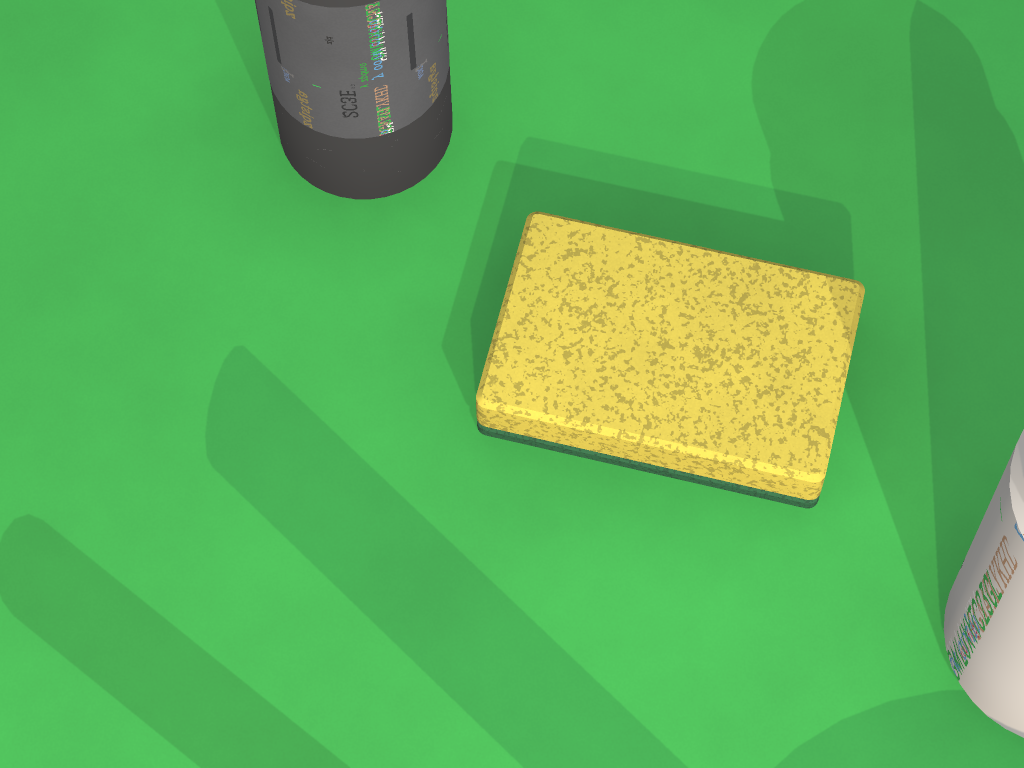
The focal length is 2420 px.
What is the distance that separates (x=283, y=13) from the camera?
730mm

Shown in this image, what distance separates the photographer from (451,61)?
84.5 centimetres

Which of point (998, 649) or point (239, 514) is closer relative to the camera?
point (998, 649)

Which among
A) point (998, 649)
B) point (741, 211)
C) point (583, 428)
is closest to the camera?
point (998, 649)

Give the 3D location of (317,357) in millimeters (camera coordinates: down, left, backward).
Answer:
(-9, 64, -796)

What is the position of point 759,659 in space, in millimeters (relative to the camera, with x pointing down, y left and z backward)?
(86, -77, -751)

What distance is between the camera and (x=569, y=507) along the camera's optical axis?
2.535 ft

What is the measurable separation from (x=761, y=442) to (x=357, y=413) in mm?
132

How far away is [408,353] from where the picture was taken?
0.796 m

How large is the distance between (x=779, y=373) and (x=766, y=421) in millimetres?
17

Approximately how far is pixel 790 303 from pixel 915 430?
0.192 ft

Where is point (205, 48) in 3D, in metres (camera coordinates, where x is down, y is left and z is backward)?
(-0.118, 0.107, -0.848)

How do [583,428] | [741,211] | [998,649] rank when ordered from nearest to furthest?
[998,649] → [583,428] → [741,211]

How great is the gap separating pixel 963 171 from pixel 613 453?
0.536 ft

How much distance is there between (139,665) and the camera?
751 millimetres

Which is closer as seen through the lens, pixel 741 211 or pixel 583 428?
pixel 583 428

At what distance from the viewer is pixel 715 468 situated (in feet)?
2.495

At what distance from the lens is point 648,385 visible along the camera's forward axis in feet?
2.507

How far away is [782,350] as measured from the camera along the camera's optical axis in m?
0.769

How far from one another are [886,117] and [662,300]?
118mm

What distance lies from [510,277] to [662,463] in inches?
3.08

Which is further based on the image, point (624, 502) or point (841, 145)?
point (841, 145)

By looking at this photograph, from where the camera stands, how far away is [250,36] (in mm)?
850
